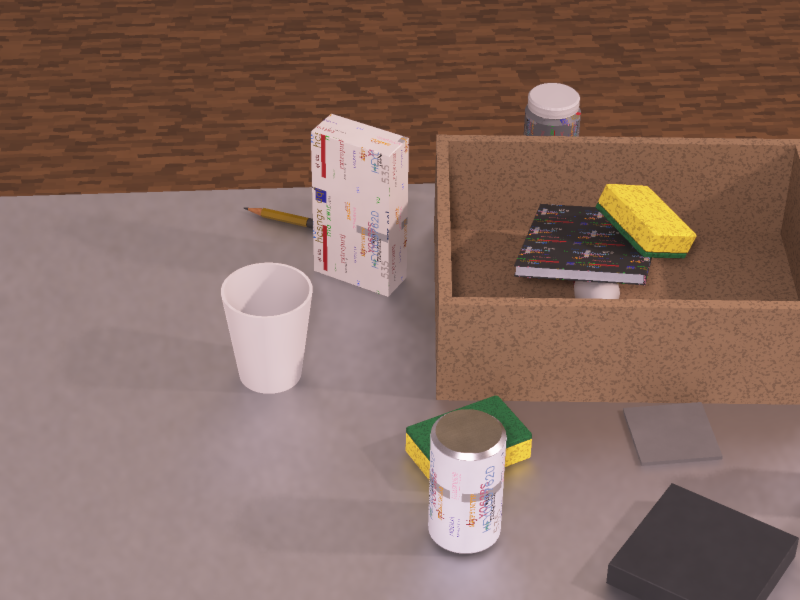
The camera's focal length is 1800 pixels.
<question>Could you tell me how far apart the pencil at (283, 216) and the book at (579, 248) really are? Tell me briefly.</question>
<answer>Best guess: 0.36 m.</answer>
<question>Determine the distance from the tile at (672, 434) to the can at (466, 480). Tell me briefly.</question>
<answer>Around 0.28 m.</answer>
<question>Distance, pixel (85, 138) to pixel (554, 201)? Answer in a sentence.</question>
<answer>I get 1.96 m.</answer>
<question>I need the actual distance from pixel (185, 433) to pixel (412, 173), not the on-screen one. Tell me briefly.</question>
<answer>approx 1.97 m</answer>
